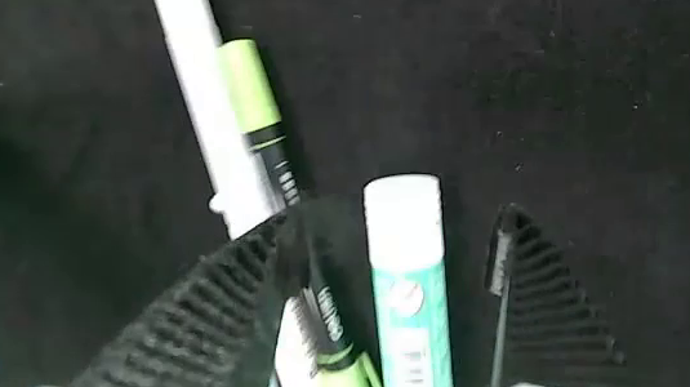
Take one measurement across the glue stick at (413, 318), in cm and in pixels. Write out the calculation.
True size ≈ 1.9 cm
Endpoints: (377, 321), (448, 316)
Apparent size = √((448 - 377)² + (321 - 316)²) = 71 px
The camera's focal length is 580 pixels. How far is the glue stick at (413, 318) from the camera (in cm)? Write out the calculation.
Depth = focal length · true size / apparent size = 580 · 1.9 / 71 = 15.5 cm
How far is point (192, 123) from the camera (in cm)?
17.2
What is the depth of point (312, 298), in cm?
16.4
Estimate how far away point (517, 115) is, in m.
0.17
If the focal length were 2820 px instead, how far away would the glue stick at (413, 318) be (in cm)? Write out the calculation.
Depth = focal length · true size / apparent size = 2820 · 1.9 / 71 = 75.5 cm
